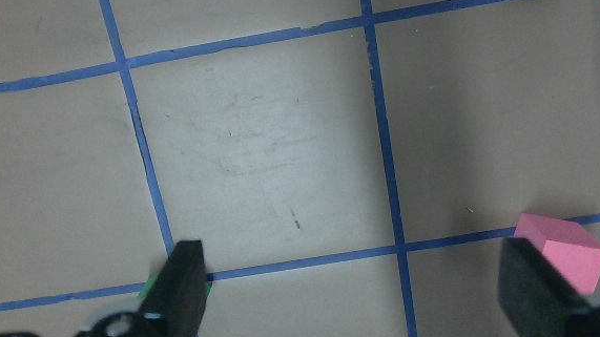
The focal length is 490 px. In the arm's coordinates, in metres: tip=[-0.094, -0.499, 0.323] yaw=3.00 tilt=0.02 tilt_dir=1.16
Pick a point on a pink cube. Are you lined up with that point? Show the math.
Pink cube: pixel (565, 244)
Going straight down, the gripper lands at: (337, 92)
Error right in the picture ≈ 0.203 m
Error up in the picture ≈ -0.132 m
Picture right, in the arm's axes = (cos(yaw), sin(yaw)) = (cos(3.00), sin(3.00)) = (-0.990, 0.141)
Picture up, in the arm's axes = (-sin(yaw), cos(yaw)) = (-0.141, -0.990)
Move = error right × picture right + error up × picture up = 0.203 × (-0.990, 0.141) + (-0.132) × (-0.141, -0.990) = (-0.182, 0.159) m
Target = tip + move = (-0.094, -0.499) + (-0.182, 0.159) = (-0.276, -0.340) m
Length of the move = √((-0.182)² + 0.159²) = 0.242 m
Lined up (within 0.02 m)? 0.242 ≥ 0.02, so no
